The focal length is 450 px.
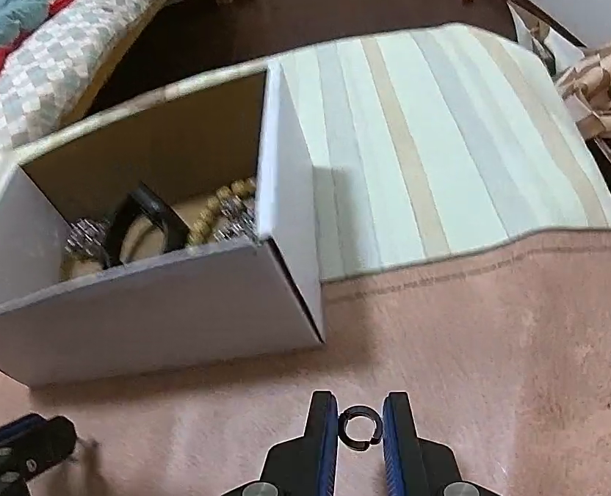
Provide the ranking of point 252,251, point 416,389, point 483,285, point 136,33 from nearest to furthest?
point 252,251, point 416,389, point 483,285, point 136,33

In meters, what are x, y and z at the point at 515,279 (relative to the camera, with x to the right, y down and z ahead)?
(0.091, 0.013, 0.182)

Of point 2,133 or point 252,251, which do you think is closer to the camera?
point 252,251

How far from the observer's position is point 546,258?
184 millimetres

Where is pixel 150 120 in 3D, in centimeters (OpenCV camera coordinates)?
(-8.6, -7.1, 23.4)

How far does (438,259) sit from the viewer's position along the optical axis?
20.0 cm

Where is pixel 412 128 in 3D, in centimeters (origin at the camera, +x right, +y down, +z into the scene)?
(6.3, -7.4, 26.4)

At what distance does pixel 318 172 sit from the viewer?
26.0 cm

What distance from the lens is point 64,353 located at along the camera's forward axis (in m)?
0.185

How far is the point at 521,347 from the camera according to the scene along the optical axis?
162 millimetres

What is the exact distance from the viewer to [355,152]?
263mm

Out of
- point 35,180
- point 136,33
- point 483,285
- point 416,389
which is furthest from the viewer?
point 136,33

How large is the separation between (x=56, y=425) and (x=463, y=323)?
7.19 inches

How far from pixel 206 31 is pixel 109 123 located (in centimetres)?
181.0

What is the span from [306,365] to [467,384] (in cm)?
6.6

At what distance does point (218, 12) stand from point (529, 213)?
214.1 cm

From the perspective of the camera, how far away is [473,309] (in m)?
0.179

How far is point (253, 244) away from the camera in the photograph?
0.137 metres

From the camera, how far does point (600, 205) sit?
19.5 cm

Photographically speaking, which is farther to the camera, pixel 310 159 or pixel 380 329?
pixel 310 159

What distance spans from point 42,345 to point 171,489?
87mm

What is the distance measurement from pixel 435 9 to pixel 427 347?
1.579 metres

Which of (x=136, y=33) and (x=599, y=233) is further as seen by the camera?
(x=136, y=33)
